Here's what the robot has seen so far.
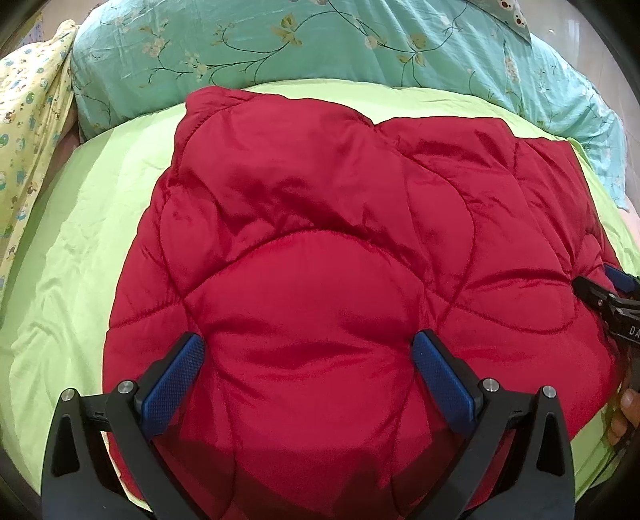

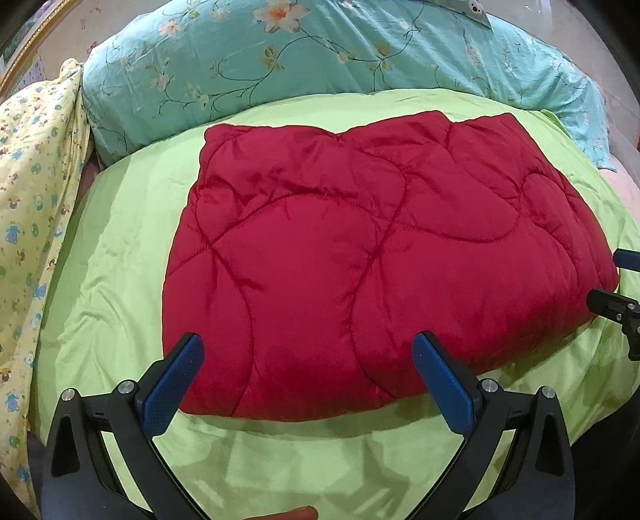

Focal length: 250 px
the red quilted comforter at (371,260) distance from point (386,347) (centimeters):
5.7
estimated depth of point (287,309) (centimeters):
14.6
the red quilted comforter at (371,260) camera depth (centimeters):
15.7
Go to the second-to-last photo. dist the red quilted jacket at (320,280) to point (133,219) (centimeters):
26.3
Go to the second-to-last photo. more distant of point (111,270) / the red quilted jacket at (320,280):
point (111,270)
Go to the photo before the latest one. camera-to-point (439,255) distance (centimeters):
11.1
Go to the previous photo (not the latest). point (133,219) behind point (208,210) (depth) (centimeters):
12.2
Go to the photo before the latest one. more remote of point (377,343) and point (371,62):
point (371,62)
